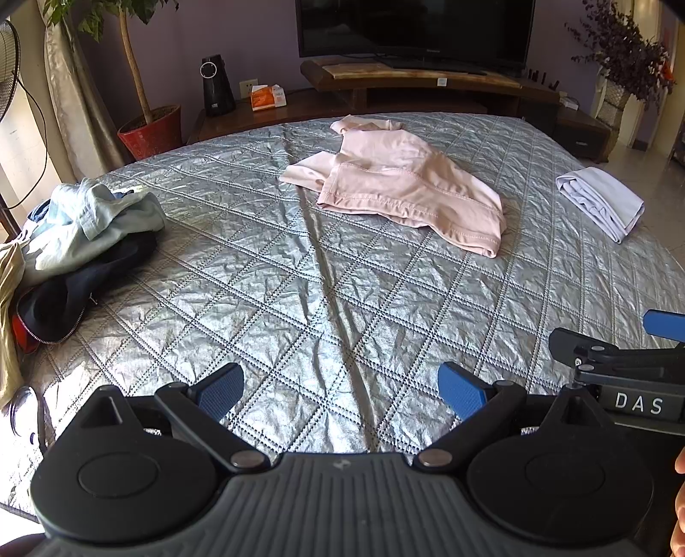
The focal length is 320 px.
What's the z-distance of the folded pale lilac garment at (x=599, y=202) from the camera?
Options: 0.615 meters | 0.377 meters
0.377 meters
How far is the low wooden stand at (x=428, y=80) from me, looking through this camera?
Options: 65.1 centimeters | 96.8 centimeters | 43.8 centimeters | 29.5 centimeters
96.8 centimeters
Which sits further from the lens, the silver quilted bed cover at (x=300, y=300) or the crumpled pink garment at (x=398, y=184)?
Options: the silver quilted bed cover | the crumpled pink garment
the crumpled pink garment
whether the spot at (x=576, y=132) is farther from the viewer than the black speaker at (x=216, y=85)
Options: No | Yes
Yes
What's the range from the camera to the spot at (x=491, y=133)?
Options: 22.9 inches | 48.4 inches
22.9 inches
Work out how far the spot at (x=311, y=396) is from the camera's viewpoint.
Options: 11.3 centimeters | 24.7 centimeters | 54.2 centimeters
24.7 centimeters
